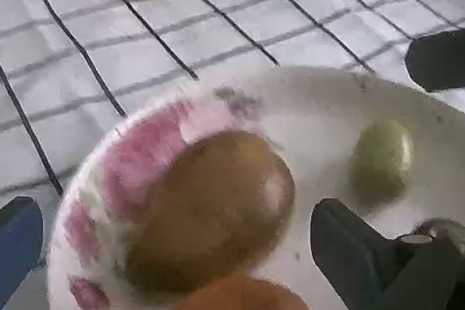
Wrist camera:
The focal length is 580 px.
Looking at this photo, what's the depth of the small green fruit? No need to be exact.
The depth is 23 cm.

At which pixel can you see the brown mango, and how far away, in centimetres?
(209,211), 19 cm

